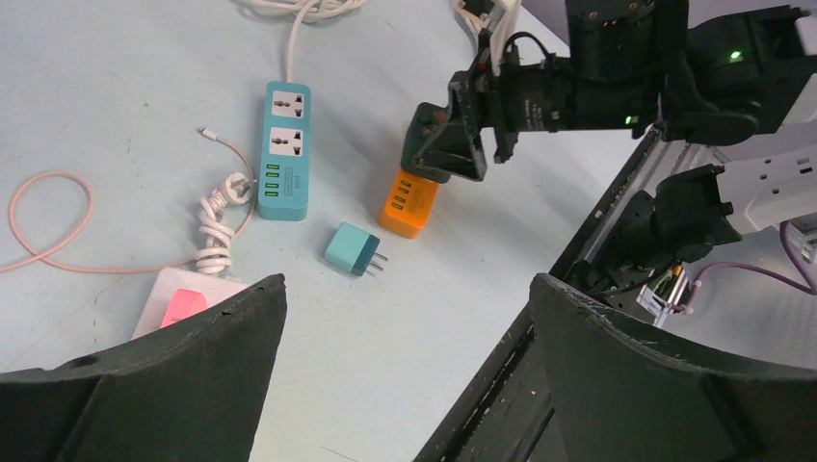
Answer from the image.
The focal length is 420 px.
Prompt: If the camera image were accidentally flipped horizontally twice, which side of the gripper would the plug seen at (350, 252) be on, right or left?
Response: left

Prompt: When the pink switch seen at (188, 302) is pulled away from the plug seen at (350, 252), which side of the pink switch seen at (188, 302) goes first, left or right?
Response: left

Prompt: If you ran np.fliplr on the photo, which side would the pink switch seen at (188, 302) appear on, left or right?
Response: right

